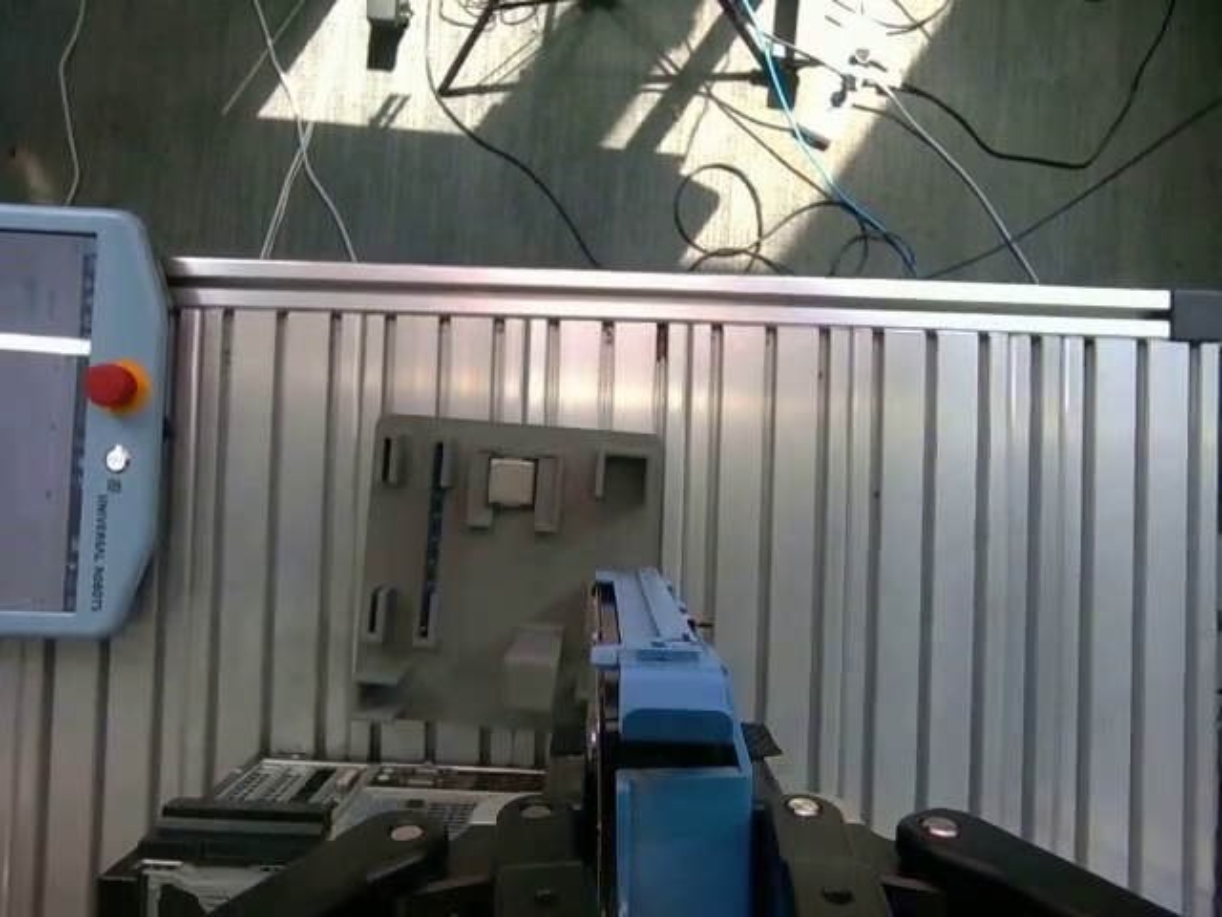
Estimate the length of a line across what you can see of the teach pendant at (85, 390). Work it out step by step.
Physical span ≈ 29.5 cm
Edge pixels: (85, 209), (85, 637)
Apparent span = 637 - 209 = 428 px
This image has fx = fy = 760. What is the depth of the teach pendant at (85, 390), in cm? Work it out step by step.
Depth = focal length * physical span / apparent span = 760 * 29.5 / 428 = 52.4 cm
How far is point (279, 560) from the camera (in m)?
0.549
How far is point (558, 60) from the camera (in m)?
1.411
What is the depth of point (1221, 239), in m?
1.433
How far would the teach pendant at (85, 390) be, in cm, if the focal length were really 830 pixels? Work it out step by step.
Depth = focal length * physical span / apparent span = 830 * 29.5 / 428 = 57.2 cm
